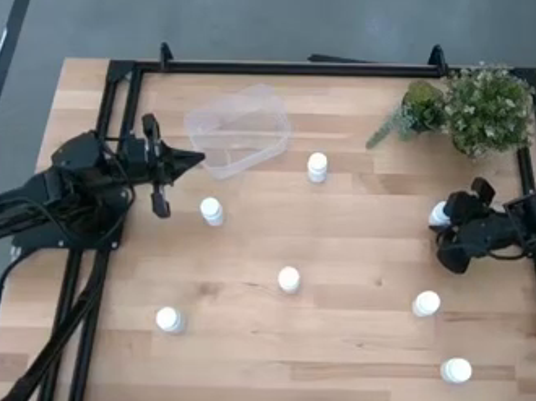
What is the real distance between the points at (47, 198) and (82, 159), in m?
0.12
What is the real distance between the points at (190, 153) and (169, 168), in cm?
4.6
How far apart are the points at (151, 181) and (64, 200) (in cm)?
14.1
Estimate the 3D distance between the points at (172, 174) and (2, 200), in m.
0.28
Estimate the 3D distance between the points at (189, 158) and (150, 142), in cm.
7.3
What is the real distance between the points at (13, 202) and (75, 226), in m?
0.12
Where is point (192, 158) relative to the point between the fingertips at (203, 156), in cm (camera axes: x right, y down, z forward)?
-1.8, 0.3, -1.1
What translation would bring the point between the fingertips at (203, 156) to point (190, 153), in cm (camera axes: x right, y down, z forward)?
-2.1, -0.6, -0.9
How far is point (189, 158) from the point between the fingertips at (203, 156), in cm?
2.6
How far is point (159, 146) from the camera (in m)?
0.91
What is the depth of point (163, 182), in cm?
89.1
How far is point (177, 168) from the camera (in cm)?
89.7
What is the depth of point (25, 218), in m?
0.91
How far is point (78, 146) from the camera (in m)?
0.81
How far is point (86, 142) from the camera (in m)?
0.81
